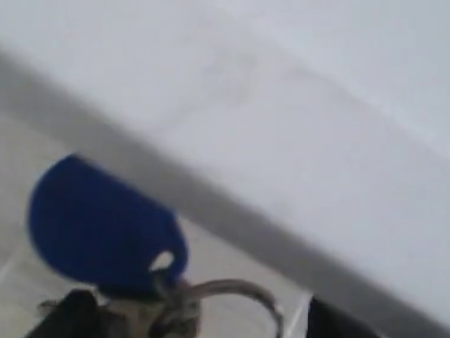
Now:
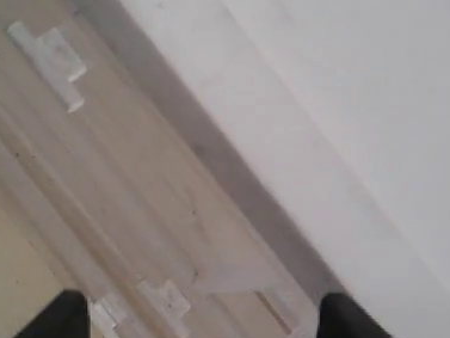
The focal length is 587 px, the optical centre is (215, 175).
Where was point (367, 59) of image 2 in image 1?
out of view
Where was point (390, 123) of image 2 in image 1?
out of view
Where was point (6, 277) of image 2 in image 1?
out of view
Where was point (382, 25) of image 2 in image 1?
out of view
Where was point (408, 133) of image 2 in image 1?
out of view
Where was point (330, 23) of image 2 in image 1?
out of view
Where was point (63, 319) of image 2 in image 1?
on the gripper
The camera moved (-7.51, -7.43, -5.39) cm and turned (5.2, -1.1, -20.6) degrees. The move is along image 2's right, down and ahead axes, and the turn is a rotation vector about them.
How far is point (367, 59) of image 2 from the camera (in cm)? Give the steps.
Match in image 1: out of view, so can't triangulate
Estimated depth ≈ 14.6 cm
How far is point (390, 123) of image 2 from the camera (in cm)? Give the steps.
Match in image 1: out of view, so can't triangulate
Estimated depth ≈ 14.5 cm
